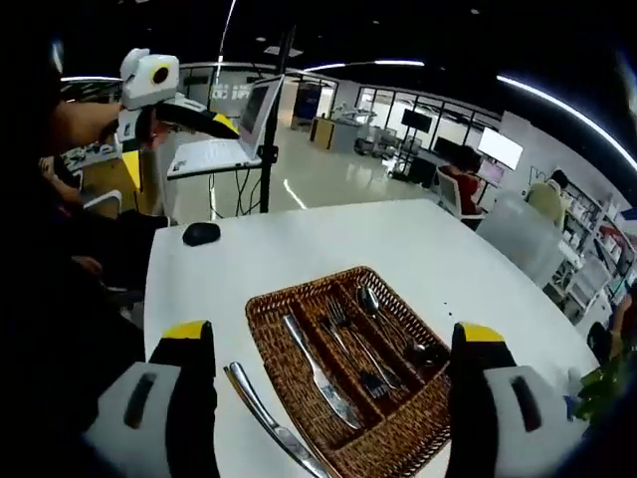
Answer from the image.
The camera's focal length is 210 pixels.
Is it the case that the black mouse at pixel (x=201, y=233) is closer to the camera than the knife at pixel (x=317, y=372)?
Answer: No.
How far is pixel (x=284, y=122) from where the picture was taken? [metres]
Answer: 6.34
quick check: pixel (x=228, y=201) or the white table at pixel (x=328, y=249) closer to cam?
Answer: white table at pixel (x=328, y=249)
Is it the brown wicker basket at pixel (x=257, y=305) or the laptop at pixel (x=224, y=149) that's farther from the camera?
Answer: laptop
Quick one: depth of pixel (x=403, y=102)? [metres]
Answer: 5.46
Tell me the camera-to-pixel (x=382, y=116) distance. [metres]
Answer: 5.91
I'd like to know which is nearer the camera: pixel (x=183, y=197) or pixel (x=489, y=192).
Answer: pixel (x=183, y=197)
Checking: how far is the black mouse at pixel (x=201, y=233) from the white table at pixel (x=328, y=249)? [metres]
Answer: 0.32
